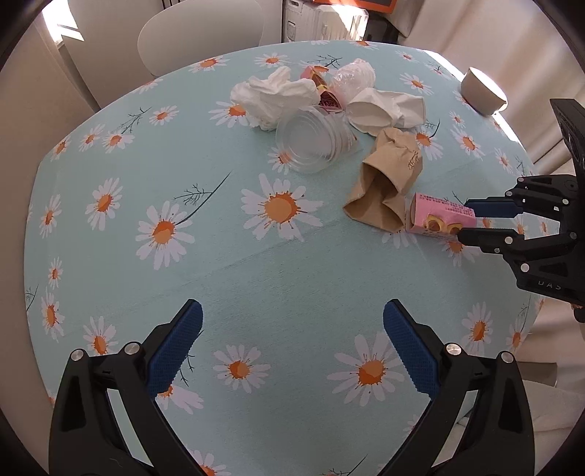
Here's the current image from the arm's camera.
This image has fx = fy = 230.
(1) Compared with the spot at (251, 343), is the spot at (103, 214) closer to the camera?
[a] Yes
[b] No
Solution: b
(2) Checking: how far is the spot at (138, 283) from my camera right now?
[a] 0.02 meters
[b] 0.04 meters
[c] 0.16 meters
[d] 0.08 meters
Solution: c
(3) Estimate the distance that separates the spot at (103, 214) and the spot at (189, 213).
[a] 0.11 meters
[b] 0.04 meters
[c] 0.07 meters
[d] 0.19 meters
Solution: a
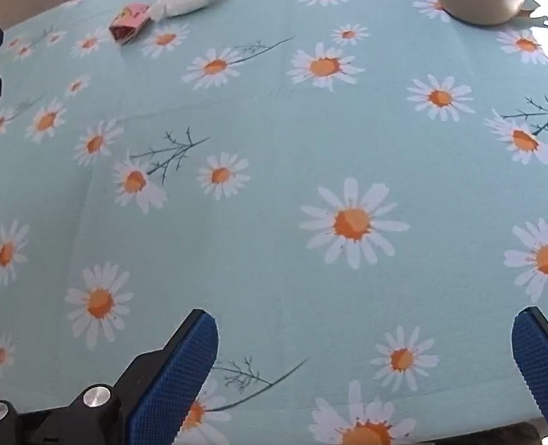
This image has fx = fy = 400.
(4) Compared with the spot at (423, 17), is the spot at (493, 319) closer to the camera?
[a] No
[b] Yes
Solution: b
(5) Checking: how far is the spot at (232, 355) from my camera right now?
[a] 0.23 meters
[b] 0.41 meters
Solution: a
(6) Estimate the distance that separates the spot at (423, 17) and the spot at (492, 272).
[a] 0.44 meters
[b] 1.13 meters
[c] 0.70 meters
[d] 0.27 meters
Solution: d
